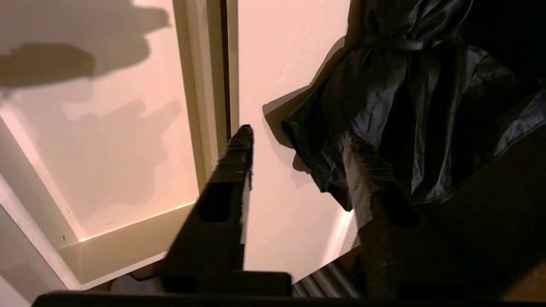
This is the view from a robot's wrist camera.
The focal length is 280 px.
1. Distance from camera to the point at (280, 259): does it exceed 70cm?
Nope.
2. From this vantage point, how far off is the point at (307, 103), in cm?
23.7cm.
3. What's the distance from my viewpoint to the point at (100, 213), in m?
0.351m.
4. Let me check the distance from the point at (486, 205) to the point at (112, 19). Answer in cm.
54.0cm.
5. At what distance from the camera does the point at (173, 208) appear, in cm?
40.4cm.
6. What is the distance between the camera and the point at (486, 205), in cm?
42.0cm.
